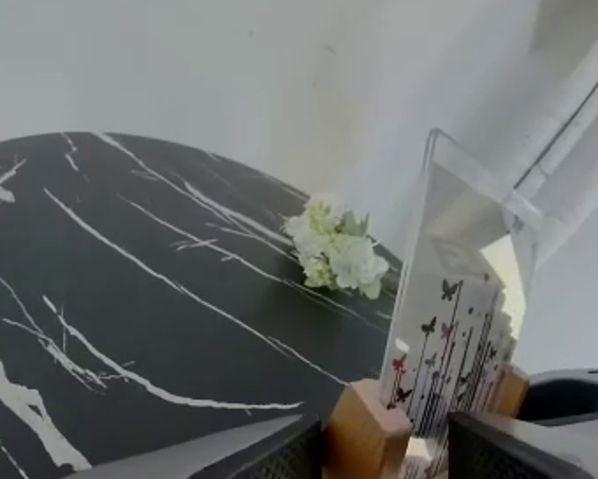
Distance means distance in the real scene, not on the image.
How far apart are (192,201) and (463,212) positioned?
0.345 meters

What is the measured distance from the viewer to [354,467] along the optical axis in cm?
8.0

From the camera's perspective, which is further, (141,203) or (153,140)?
(153,140)

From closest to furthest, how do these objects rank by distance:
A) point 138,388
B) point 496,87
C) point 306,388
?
1. point 138,388
2. point 306,388
3. point 496,87

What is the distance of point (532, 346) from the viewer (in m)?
0.556

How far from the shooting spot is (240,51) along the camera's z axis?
0.456m

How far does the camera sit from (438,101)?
0.682m

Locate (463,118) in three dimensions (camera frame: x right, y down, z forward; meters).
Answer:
(0.516, -0.428, 0.754)

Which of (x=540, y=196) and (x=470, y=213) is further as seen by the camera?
(x=540, y=196)

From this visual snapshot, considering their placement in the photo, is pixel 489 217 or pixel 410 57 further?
pixel 410 57

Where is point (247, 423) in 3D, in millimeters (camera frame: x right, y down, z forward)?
(-40, 117, 153)

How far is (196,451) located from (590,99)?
2.997 feet

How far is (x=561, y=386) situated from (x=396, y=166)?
76.2 cm

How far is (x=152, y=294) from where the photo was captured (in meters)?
0.215

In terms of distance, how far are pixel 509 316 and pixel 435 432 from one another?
2.57 inches

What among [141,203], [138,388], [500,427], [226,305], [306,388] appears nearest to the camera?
[500,427]

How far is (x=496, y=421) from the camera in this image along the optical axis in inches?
2.71

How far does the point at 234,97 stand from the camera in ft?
1.657

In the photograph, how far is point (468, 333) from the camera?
0.087 metres

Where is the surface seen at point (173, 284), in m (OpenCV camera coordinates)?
(-0.111, 0.036, 0.233)

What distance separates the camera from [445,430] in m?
0.084

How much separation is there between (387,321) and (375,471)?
0.271 m

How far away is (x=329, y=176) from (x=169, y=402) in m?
0.635
